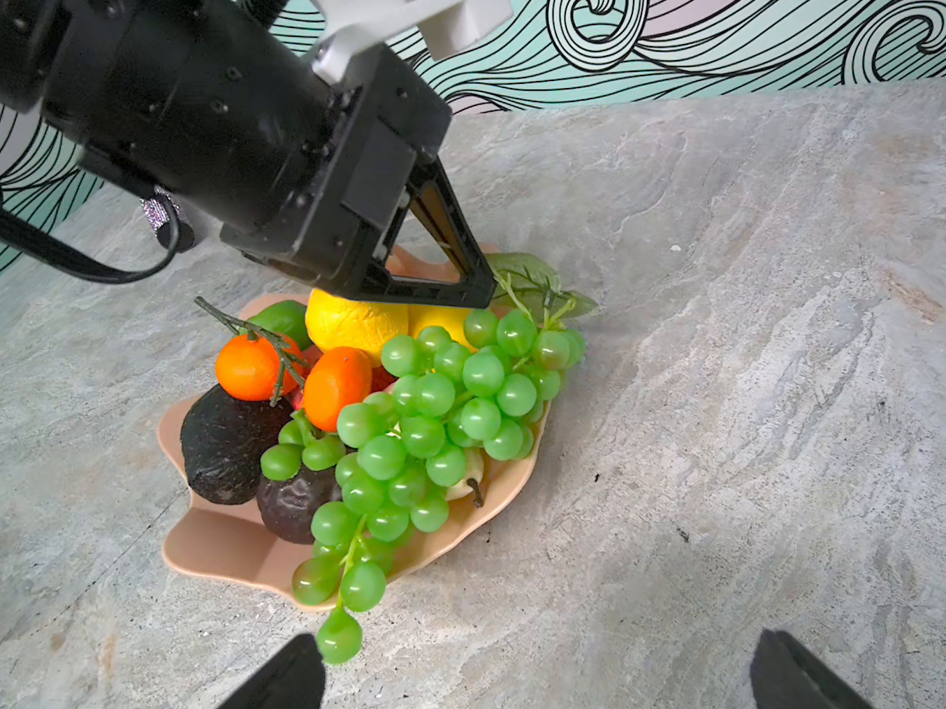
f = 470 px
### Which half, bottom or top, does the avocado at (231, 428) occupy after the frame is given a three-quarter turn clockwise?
Bottom

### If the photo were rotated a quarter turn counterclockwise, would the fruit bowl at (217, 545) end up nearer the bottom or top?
Bottom

